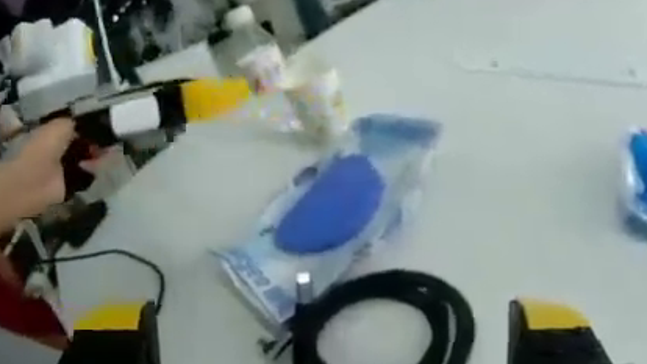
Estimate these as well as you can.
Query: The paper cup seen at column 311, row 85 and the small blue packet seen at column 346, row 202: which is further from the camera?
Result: paper cup
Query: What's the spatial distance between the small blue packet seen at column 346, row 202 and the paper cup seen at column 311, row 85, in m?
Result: 0.138
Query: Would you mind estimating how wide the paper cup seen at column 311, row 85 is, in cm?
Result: 5.8
